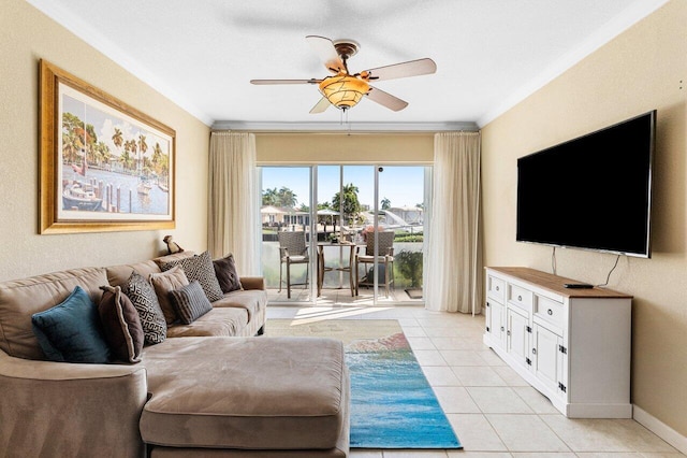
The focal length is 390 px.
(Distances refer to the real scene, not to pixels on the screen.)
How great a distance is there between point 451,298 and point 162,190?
3.88 m

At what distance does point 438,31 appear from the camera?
284 cm

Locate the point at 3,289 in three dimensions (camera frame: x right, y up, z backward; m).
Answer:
(-1.66, -0.30, -1.92)

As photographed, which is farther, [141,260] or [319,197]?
[319,197]

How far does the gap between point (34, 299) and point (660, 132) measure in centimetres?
358

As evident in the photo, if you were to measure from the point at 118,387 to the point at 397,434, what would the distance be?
4.99ft

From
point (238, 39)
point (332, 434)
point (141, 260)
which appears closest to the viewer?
point (332, 434)

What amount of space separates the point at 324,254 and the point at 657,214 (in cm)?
414

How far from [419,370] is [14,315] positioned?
2.74 metres

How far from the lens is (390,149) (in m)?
5.58

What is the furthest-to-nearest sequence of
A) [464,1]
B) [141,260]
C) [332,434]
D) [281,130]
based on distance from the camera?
[281,130], [141,260], [464,1], [332,434]

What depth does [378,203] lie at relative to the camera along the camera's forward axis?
5711 millimetres

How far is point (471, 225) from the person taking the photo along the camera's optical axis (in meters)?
5.42

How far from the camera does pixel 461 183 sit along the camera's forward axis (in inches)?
212

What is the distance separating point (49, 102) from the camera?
247 centimetres

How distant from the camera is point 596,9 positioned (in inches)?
99.3

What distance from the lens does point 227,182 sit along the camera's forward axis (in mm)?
5426

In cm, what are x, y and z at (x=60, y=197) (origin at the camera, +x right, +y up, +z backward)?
(-185, 21, -256)

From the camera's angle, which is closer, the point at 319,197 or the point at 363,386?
the point at 363,386

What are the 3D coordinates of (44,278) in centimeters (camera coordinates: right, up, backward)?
(-166, -28, -218)

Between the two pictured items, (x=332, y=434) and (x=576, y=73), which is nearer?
(x=332, y=434)

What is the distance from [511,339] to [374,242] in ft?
8.88

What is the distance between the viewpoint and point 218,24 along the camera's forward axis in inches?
108
